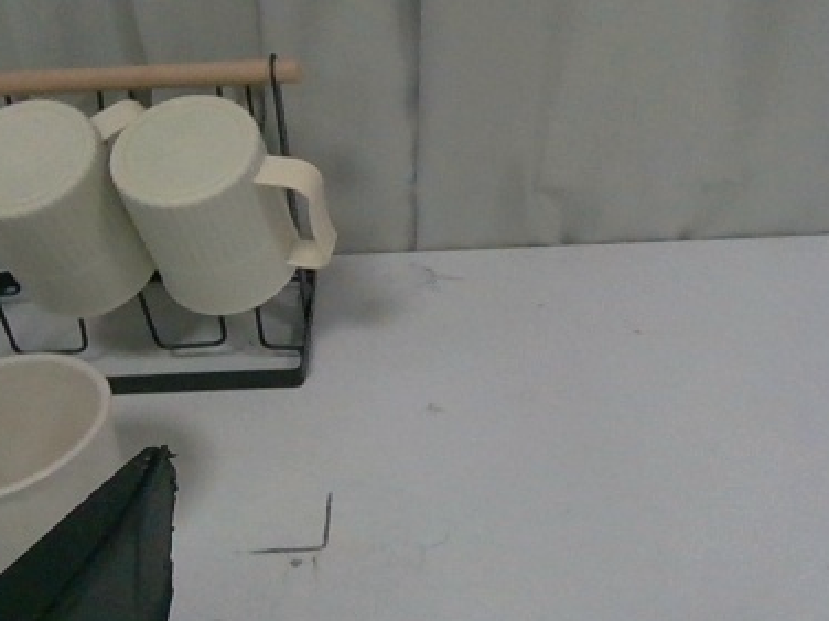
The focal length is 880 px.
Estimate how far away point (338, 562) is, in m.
0.408
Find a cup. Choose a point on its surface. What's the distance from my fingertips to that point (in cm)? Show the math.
Where the fingertips would meet: pixel (495, 452), depth ≈ 10.0 cm
Cup: pixel (25, 172), depth ≈ 42.1 cm
Forward = object depth − fingertip depth = 42.1 − 10.0 = 32.1 cm
Right of the fingertips ≈ -20.1 cm
Down from the fingertips ≈ -6.2 cm
Straight-line distance = √(forward² + right² + down²) = √(32.1² + (-20.1)² + (-6.2)²) = 38.4 cm
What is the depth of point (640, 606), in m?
0.384
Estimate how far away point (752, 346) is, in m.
0.541
